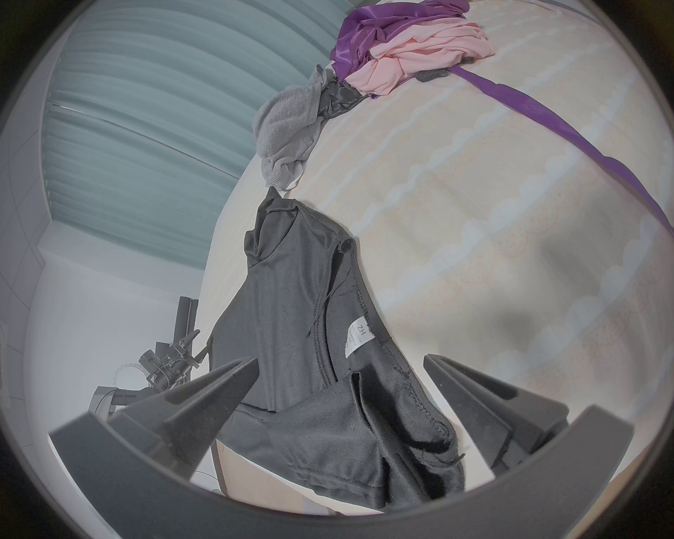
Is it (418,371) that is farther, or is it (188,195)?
(188,195)

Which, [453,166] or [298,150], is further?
[298,150]

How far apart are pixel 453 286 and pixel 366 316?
2.61 inches

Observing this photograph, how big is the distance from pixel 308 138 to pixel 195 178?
1610mm

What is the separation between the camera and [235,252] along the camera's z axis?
51.2cm

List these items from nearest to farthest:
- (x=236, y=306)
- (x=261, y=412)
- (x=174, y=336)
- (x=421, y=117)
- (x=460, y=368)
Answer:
(x=460, y=368) → (x=421, y=117) → (x=261, y=412) → (x=236, y=306) → (x=174, y=336)

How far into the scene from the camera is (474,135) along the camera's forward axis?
10.9 centimetres

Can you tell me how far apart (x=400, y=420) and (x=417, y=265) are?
0.352ft

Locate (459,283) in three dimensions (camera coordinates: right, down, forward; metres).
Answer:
(0.078, 0.009, 0.101)

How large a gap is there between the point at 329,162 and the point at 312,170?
0.05 metres

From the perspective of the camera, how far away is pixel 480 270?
93mm

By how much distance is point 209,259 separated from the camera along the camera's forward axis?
1.00 meters

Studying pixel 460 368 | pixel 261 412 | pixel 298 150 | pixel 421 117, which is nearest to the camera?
pixel 460 368

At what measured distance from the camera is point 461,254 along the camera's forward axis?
10.4 centimetres

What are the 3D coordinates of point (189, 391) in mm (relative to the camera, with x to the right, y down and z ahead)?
(-54, 45, 48)

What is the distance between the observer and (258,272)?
30.5 centimetres

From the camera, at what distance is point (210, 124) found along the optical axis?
954 millimetres

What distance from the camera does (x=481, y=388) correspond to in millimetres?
48

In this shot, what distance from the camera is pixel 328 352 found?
159 millimetres

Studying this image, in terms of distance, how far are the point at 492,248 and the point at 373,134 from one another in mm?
201

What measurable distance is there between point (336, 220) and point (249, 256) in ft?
0.67

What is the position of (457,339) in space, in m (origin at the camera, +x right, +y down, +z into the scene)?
(0.073, 0.042, 0.093)

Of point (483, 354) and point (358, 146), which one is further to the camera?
point (358, 146)
